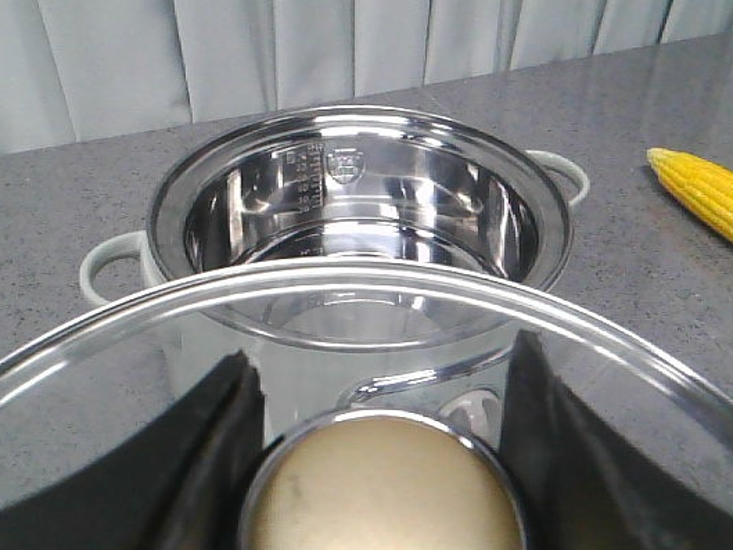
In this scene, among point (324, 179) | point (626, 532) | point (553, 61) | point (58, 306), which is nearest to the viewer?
point (626, 532)

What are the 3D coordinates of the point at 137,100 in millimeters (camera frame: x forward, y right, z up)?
(698, -231, 177)

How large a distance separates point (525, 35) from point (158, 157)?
48.1 centimetres

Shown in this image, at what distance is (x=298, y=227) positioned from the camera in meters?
0.483

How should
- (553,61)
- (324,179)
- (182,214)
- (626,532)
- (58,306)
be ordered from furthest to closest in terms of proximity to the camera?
(553,61), (58,306), (324,179), (182,214), (626,532)

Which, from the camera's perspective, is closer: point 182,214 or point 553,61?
point 182,214

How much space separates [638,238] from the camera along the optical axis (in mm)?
589

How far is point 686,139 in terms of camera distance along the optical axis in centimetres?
73.5

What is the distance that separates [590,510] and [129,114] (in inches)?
27.63

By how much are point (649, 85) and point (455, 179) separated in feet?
1.695

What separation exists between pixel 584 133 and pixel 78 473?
0.737 meters

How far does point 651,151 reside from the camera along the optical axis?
0.660 meters

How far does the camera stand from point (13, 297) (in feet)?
1.714

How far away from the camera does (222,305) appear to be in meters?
0.193

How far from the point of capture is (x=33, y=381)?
0.543ft

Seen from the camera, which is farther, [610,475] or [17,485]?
[17,485]

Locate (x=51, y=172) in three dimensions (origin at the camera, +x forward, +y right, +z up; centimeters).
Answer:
(65.8, -29.6, 9.7)

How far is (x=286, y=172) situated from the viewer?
46.3 centimetres

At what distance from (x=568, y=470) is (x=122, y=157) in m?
0.662

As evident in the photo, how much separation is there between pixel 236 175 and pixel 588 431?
1.213 feet

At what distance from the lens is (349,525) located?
0.317ft

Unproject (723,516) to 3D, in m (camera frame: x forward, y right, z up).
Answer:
(0.076, 0.040, -0.027)

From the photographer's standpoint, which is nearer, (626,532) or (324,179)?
(626,532)
